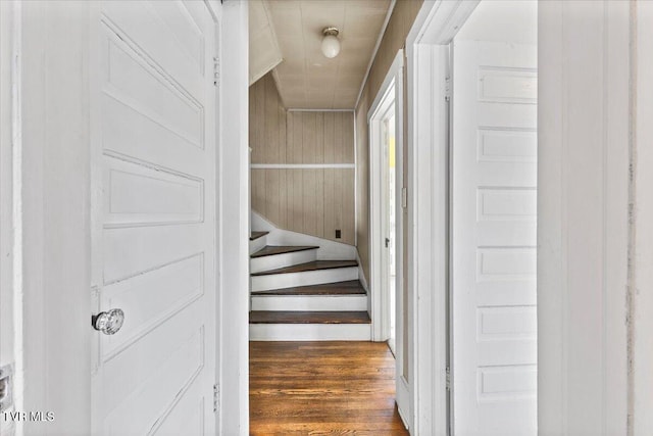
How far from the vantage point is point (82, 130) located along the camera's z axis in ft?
2.06

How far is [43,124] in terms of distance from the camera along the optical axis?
0.52 meters

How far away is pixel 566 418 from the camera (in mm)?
637

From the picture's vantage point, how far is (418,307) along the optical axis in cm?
174

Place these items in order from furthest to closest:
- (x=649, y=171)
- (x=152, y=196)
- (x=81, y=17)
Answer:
(x=152, y=196) → (x=81, y=17) → (x=649, y=171)

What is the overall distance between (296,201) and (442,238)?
315 cm

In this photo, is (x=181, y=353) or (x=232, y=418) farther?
(x=232, y=418)

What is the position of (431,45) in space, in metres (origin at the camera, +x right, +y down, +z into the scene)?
(0.48, -0.80, 1.70)

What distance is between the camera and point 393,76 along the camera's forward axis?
216 cm

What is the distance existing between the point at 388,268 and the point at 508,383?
1.54m

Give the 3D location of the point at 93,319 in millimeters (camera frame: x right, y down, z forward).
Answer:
(-449, 194, 708)

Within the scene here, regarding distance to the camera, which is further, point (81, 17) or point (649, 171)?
point (81, 17)

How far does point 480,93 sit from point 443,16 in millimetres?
379

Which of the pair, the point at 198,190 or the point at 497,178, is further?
the point at 497,178

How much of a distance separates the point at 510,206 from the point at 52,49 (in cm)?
171

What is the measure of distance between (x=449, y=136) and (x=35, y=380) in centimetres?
165

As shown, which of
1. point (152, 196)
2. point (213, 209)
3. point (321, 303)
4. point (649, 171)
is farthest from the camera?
point (321, 303)

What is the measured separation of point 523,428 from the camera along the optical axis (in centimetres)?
172

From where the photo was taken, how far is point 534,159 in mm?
1717

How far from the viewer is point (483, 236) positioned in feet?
5.47

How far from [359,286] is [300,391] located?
1.57 m

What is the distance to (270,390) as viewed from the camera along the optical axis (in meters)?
2.27

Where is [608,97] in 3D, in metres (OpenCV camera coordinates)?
(0.42, -0.18, 0.54)
